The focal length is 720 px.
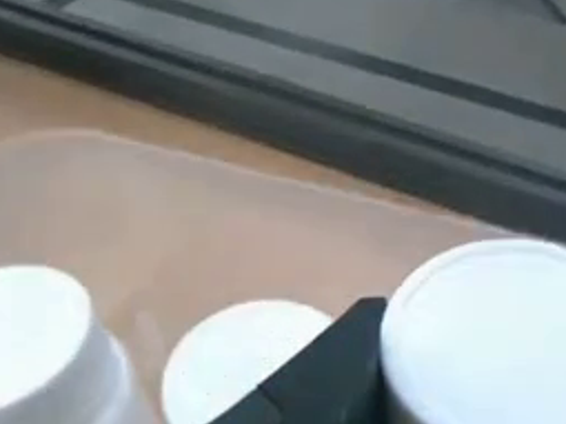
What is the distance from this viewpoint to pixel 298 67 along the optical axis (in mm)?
1913

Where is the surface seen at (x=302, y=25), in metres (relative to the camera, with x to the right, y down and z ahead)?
(0.064, -0.523, 2.066)

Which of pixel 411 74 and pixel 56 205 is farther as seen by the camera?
pixel 411 74

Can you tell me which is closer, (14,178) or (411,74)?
(14,178)

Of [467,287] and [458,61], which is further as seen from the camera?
[458,61]

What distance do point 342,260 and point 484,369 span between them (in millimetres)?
176

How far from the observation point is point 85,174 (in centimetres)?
29.9

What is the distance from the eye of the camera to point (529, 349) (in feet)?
0.279

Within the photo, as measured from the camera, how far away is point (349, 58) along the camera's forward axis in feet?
6.321

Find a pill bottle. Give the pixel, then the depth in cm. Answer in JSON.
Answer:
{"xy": [522, 380], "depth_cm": 8.2}

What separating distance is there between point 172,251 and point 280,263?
0.126ft

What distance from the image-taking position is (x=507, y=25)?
2012 mm

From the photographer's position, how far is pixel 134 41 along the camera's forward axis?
0.328m

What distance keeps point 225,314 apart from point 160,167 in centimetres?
15.7

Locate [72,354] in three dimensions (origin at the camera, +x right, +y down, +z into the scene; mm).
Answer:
(-38, 27, 145)

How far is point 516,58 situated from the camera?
1.889m

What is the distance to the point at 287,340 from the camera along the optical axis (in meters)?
0.145

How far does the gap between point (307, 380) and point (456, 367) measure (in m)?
0.019
